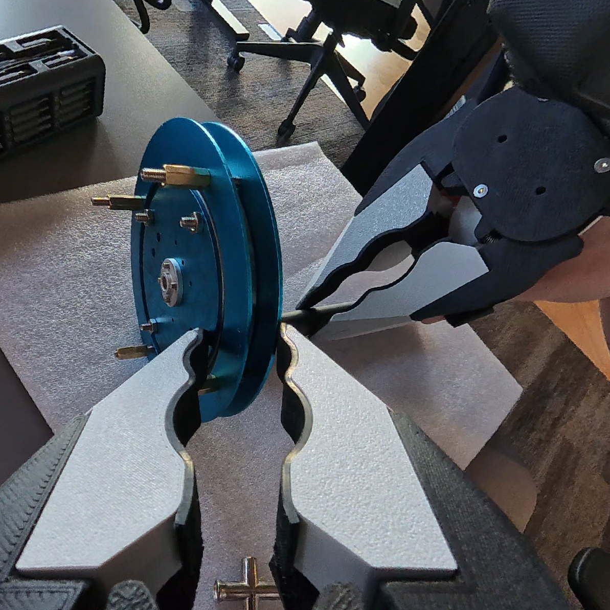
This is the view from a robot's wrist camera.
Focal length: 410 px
Prompt: how far away is the blue disc near [206, 272] from the camera in this shot
Response: The distance between the lens and the blue disc near [206, 272] is 14.3 centimetres.

Prompt: Is point [81, 271] set back farther from the camera than point [48, 585]?
Response: yep

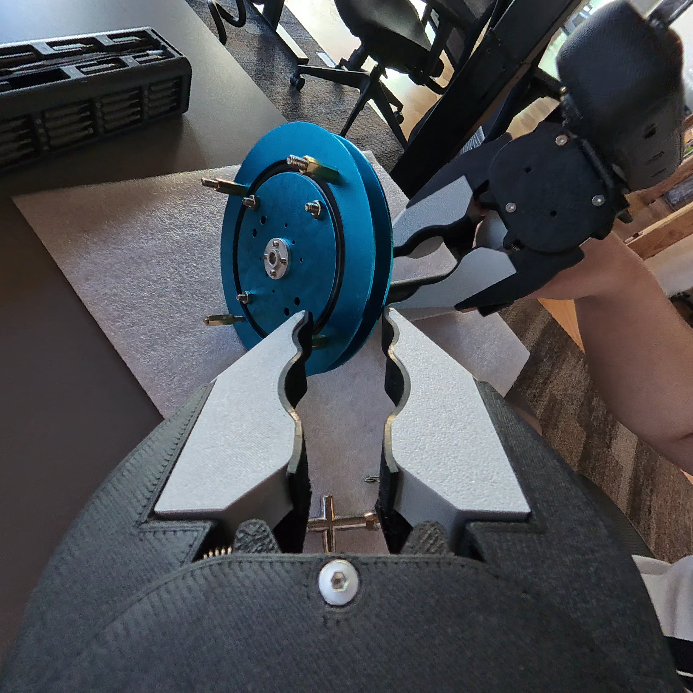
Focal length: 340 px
Prompt: how far away is the grey foam mat near [131, 245] from the camera in this shot
Response: The distance between the lens and the grey foam mat near [131, 245] is 20.3 centimetres.

Prompt: Is point [63, 69] set back farther from the camera than the blue round disc assembly near [295, 254]?
Response: yep

